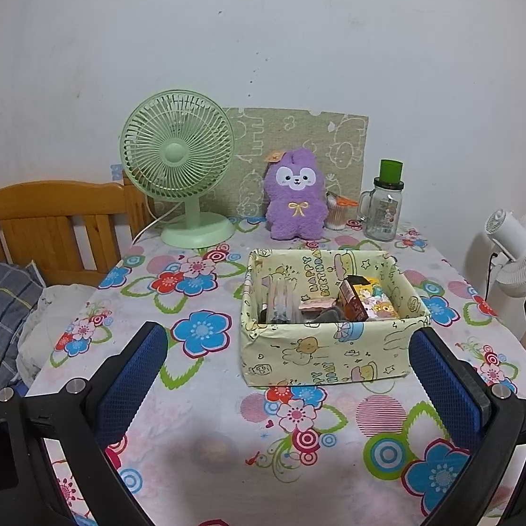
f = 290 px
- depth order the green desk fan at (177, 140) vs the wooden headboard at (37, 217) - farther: wooden headboard
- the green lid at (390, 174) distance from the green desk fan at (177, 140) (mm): 447
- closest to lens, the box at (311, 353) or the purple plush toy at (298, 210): box
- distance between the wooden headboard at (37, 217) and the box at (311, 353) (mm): 933
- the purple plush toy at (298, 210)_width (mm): 125
